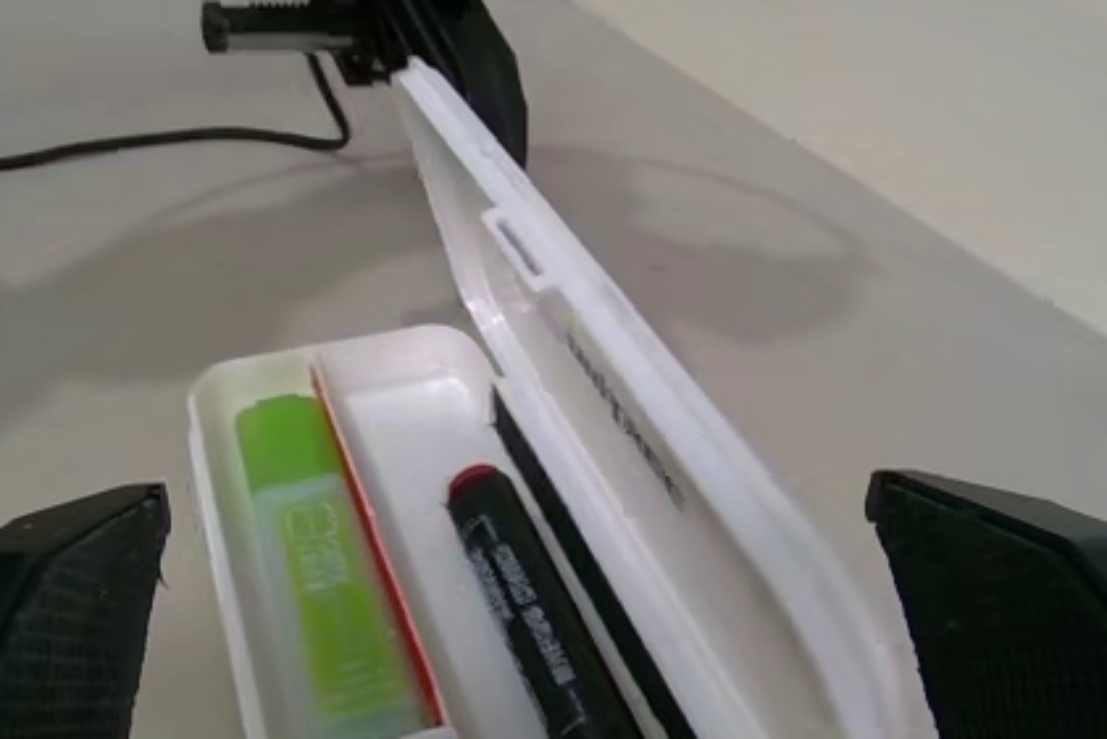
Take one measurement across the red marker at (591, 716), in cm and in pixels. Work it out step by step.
Physical size ≈ 1.7 cm
Opposite edges: (548, 736), (625, 701)
Size in pixels = √((625 - 548)² + (736 - 701)²) = 85 px
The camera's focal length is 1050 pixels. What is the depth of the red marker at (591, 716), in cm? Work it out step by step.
Distance from the camera = focal length × physical size / size in pixels = 1050 × 1.7 / 85 = 21.0 cm
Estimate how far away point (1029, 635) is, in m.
0.08
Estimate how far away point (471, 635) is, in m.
0.25
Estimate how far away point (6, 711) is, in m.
0.07
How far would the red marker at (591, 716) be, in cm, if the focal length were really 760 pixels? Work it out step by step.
Distance from the camera = focal length × physical size / size in pixels = 760 × 1.7 / 85 = 15.2 cm
